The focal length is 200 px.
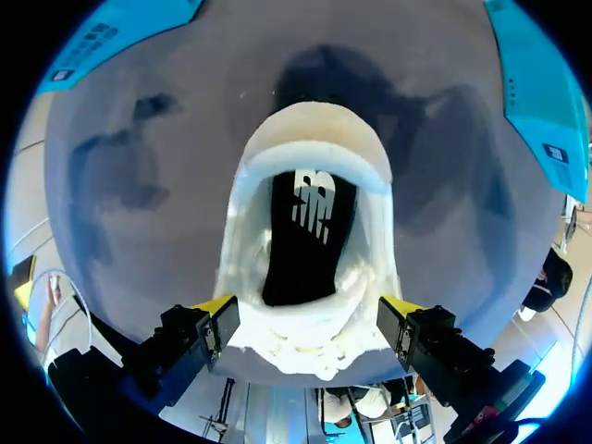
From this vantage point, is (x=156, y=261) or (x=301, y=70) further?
(x=156, y=261)

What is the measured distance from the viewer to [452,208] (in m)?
0.186

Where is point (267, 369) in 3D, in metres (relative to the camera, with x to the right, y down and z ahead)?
(-0.083, 0.285, 0.310)

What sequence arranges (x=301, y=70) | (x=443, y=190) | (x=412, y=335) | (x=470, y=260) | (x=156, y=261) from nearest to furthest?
(x=412, y=335), (x=301, y=70), (x=443, y=190), (x=156, y=261), (x=470, y=260)

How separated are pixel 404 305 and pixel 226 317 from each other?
0.091 m

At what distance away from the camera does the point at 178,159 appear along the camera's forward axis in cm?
15.2

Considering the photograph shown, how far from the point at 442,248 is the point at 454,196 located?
7.0cm

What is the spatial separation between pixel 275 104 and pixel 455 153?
19.3cm

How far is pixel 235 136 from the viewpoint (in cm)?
14.9

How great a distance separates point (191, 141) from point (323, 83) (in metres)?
0.130

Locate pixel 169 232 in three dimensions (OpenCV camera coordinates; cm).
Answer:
(-16.0, 0.6, 18.3)

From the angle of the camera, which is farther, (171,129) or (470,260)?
(470,260)

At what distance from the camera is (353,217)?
0.432 feet

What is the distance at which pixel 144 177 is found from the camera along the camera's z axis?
0.505ft

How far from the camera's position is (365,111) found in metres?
0.144

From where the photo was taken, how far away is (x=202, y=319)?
0.216ft

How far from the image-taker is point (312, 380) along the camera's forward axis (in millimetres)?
340
